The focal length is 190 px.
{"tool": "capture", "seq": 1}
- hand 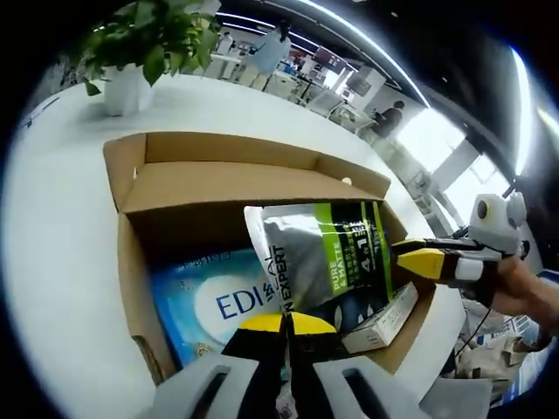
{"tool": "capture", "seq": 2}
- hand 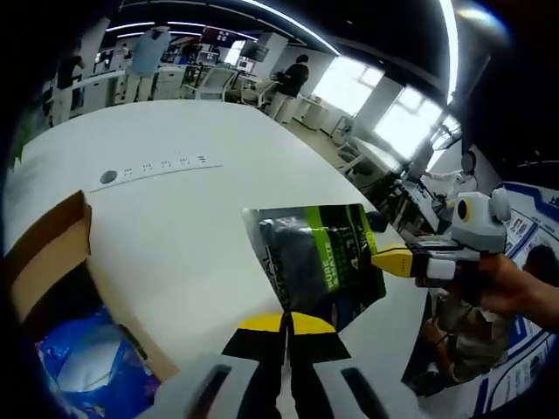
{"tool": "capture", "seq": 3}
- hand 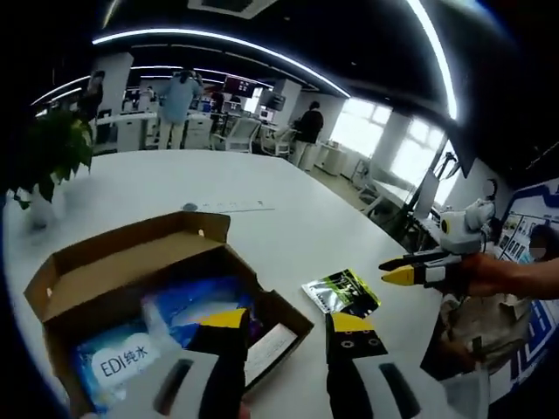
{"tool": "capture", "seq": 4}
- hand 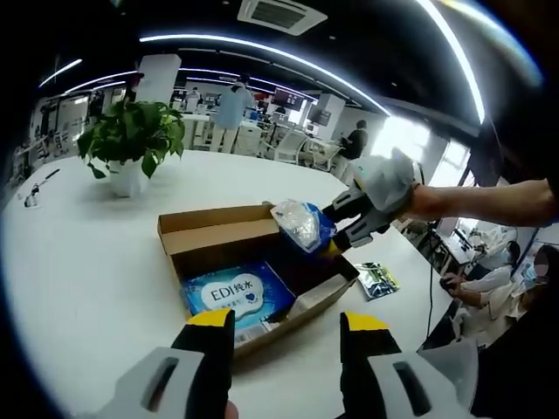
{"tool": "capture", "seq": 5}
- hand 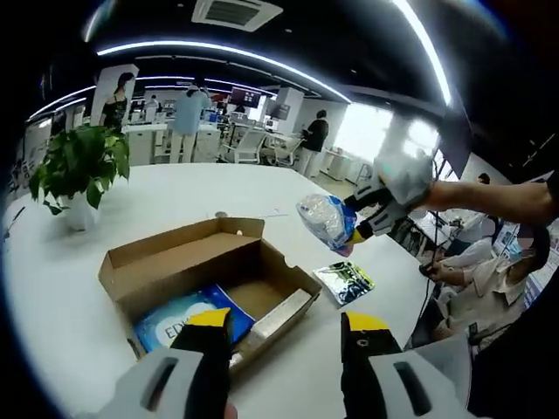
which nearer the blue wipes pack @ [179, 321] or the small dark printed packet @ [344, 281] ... the blue wipes pack
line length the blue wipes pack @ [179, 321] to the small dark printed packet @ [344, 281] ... 0.38 m
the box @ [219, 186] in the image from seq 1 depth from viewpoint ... 0.13 m
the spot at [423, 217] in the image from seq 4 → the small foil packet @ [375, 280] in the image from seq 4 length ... 0.28 m
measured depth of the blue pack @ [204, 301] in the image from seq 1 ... 0.12 m
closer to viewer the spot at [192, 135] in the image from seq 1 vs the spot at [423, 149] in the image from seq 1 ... the spot at [192, 135] in the image from seq 1
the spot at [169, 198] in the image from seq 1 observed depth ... 0.09 m
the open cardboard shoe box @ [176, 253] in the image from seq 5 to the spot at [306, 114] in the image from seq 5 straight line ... 6.13 m
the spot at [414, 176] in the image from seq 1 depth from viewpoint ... 3.64 m
